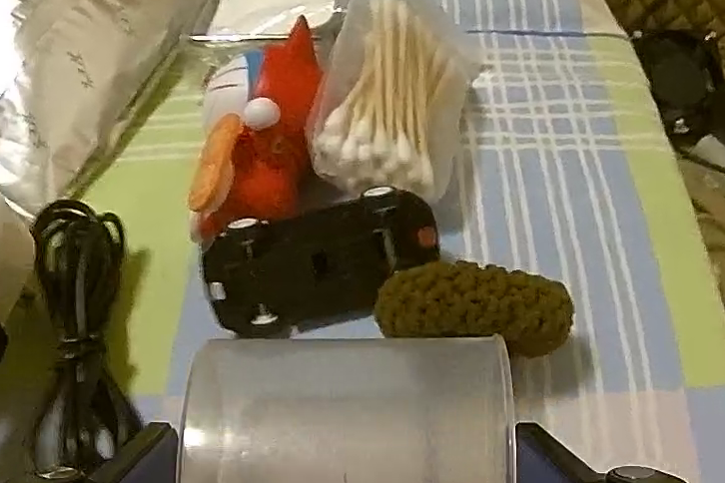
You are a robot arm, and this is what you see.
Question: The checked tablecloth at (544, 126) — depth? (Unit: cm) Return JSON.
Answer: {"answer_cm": 26.4}

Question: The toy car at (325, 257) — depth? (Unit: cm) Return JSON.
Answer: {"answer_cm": 20.7}

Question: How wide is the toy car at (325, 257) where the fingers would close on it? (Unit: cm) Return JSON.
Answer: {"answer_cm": 3.4}

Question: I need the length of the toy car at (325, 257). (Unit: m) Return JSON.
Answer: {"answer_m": 0.067}

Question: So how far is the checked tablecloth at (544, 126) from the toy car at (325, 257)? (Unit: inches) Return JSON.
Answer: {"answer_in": 4.3}

